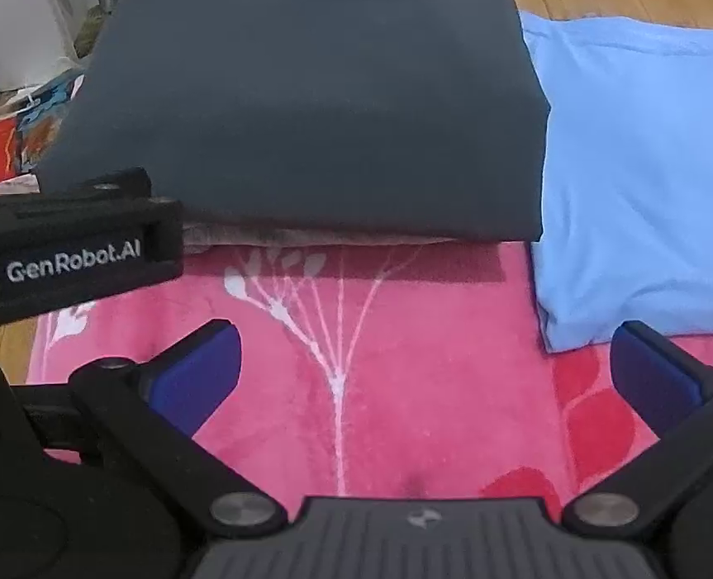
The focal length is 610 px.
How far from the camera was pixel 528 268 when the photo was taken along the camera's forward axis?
47.6cm

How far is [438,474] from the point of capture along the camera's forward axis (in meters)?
0.404

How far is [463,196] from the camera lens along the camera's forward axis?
0.418m

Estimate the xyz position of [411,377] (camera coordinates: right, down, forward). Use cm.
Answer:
(3.8, 6.3, 44.0)

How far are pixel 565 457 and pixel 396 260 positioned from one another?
199mm

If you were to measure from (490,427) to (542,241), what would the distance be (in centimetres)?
15.2

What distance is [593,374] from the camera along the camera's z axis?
0.430 metres

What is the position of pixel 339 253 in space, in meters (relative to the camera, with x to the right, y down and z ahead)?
(-0.013, -0.028, 0.490)

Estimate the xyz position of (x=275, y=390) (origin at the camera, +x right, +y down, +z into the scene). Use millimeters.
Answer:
(-59, 73, 440)

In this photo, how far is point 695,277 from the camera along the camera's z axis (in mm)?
455

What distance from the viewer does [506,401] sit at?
0.426 m

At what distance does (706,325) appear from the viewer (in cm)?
44.5

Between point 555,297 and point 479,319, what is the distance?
0.060m

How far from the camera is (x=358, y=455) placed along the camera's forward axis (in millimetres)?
414

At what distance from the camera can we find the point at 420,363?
1.456 feet

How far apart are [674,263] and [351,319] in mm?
268

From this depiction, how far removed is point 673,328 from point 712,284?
0.057m
